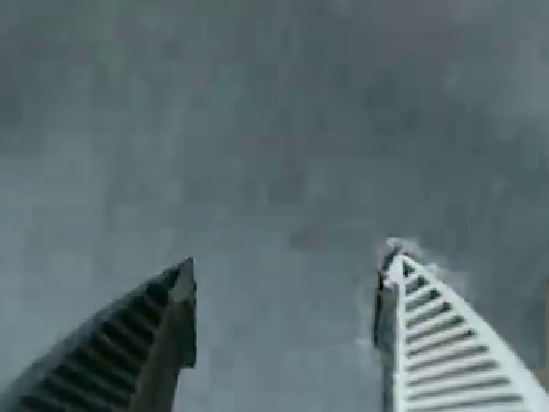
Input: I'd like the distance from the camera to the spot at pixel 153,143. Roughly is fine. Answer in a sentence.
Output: The spot at pixel 153,143 sits about 30 cm away.
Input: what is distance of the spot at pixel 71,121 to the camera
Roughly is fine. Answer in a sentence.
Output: That's 30 cm.
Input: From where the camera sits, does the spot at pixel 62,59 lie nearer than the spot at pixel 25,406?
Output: no
